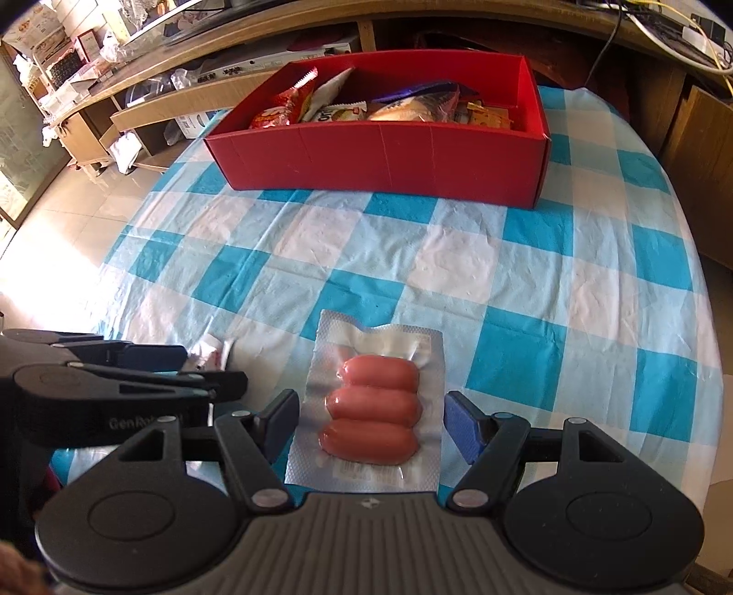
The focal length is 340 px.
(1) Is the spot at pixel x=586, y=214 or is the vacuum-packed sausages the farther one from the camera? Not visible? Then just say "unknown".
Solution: the spot at pixel x=586, y=214
